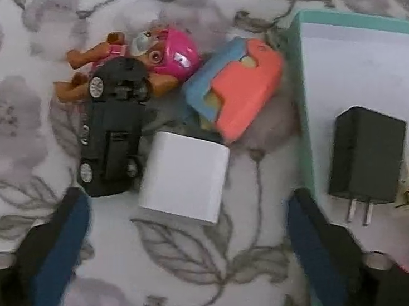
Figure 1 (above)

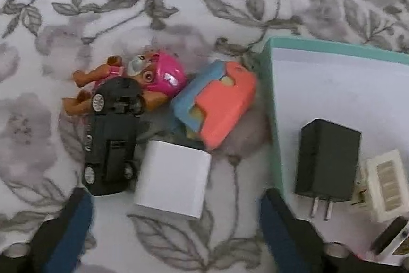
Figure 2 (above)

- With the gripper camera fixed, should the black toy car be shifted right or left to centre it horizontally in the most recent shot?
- right
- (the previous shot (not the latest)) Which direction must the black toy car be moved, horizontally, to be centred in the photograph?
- right
